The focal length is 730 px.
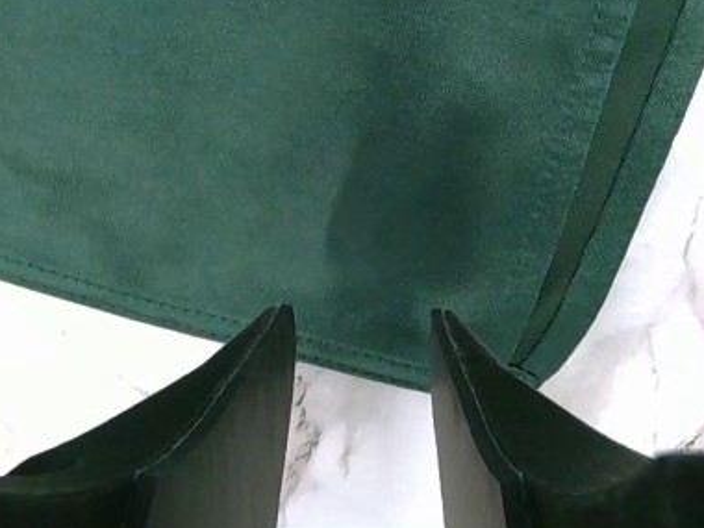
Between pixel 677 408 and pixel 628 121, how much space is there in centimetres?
7.5

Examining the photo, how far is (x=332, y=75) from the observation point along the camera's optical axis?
15.9 centimetres

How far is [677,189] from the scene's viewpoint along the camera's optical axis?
159 millimetres

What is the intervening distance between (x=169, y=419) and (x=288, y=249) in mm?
89

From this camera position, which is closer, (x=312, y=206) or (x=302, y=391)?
(x=312, y=206)

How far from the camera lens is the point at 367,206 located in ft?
0.555

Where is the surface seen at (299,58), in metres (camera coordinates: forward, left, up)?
(0.159, 0.012, 0.045)

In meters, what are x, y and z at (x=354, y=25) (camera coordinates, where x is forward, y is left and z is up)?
(0.154, -0.001, 0.051)

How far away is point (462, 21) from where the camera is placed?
15.0 centimetres

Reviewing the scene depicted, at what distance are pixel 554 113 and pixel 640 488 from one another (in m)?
0.132

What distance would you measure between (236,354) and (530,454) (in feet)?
0.181

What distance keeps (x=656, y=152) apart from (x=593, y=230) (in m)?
0.022

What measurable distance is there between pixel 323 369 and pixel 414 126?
6.8cm

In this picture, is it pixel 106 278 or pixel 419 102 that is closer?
pixel 419 102

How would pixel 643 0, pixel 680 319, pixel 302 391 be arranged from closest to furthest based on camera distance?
pixel 643 0, pixel 680 319, pixel 302 391

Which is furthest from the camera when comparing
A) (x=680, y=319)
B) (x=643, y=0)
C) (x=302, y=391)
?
(x=302, y=391)

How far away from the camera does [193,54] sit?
0.533ft

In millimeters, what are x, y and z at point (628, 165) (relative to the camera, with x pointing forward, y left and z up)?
(156, -61, 22)

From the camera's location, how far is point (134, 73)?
6.54 inches

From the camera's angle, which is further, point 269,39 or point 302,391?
point 302,391

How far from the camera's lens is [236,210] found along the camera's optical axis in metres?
0.175

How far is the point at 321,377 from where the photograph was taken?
0.623 ft

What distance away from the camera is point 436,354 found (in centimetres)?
13.1
